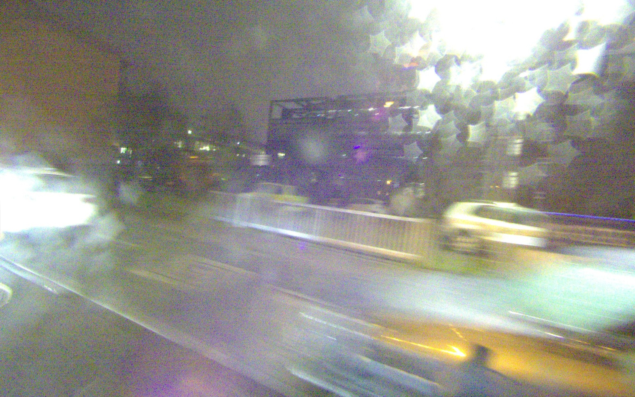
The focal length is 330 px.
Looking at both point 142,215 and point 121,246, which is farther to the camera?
point 142,215

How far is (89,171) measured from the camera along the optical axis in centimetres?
1771

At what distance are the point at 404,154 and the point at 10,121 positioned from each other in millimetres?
44465

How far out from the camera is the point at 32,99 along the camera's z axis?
33.4m

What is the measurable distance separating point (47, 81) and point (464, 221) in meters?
42.8

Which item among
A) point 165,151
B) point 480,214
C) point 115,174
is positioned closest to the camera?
point 480,214

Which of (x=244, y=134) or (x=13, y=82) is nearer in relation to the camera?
(x=13, y=82)

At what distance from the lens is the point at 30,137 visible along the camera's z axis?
33.6m

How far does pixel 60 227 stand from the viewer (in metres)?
6.58

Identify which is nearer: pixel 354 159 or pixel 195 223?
pixel 195 223

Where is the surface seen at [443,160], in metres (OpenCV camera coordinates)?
(16.31, -5.86, 42.66)

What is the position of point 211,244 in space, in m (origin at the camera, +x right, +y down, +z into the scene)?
(-2.62, 0.87, 7.94)

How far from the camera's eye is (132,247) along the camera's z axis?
6.84m

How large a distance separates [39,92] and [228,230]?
3694 centimetres

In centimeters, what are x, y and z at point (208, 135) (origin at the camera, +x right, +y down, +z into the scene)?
(-1909, -1194, 5662)

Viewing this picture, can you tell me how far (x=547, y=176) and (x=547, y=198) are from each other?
235 centimetres

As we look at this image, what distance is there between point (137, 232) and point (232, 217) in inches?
116

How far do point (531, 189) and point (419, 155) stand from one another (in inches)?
623

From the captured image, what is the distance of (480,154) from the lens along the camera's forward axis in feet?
132

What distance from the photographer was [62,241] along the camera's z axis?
6851 mm

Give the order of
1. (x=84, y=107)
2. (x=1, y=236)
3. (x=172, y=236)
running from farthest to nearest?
(x=84, y=107) → (x=172, y=236) → (x=1, y=236)

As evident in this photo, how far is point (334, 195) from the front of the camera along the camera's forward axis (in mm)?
16176

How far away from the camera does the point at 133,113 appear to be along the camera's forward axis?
17.1 metres
